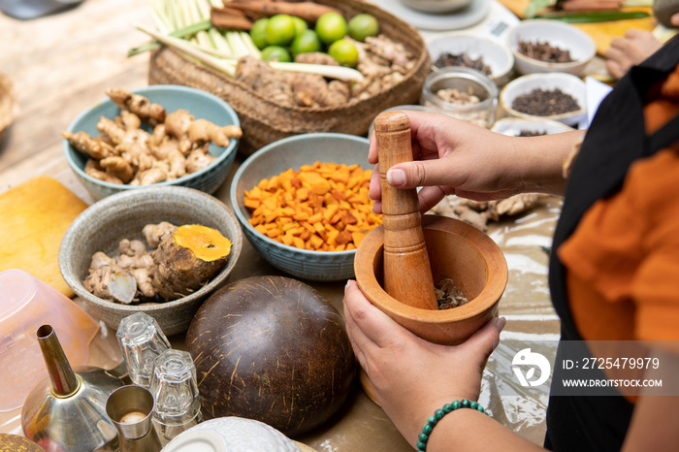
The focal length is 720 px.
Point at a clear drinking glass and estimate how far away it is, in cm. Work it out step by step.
Pixel: (175, 394)
Edges: (174, 436), (175, 350)
Span in pixels = √((175 − 174)² + (436 − 350)²) = 86 px
Real span ≈ 6.4 cm
Depth = focal length × real span / span in pixels = 720 × 6.4 / 86 = 53.6 cm
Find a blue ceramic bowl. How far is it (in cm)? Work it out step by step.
Pixel: (171, 104)
Edges: (64, 148), (239, 125)
Span in pixels = √((239 − 64)² + (148 − 125)²) = 177 px
Real span ≈ 19.8 cm
Depth = focal length × real span / span in pixels = 720 × 19.8 / 177 = 80.5 cm
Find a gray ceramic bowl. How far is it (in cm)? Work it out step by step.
Pixel: (129, 226)
Edges: (59, 265), (238, 224)
Span in pixels = √((238 − 59)² + (265 − 224)²) = 184 px
Real span ≈ 17.0 cm
Depth = focal length × real span / span in pixels = 720 × 17.0 / 184 = 66.5 cm
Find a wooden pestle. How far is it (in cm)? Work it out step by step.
Pixel: (402, 220)
Edges: (388, 112), (413, 306)
Span in pixels = √((413 − 388)² + (306 − 112)²) = 196 px
Real span ≈ 14.4 cm
Depth = focal length × real span / span in pixels = 720 × 14.4 / 196 = 52.9 cm
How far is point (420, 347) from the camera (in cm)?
49.2
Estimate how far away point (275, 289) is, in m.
0.60
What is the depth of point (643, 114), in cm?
36.6
